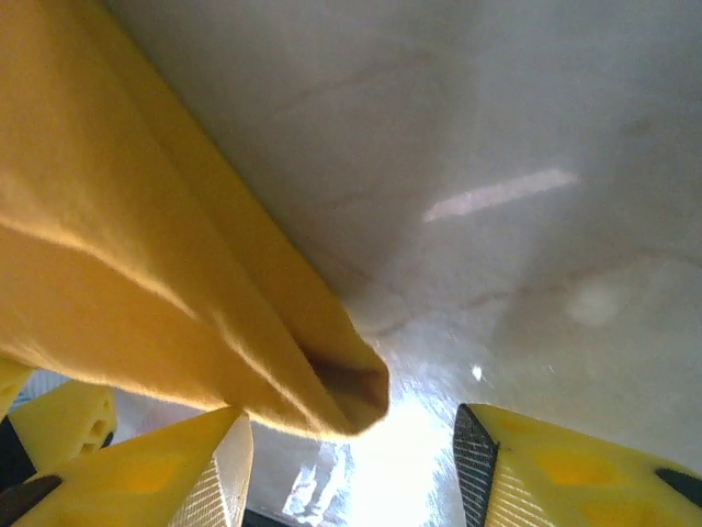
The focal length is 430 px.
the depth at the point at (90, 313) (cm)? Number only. 11.2
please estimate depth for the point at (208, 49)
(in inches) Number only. 2.3
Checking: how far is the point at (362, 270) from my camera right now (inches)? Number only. 3.2
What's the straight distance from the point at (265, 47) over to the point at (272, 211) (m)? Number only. 0.030
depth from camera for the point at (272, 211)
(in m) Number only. 0.079
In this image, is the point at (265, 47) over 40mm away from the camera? Yes.
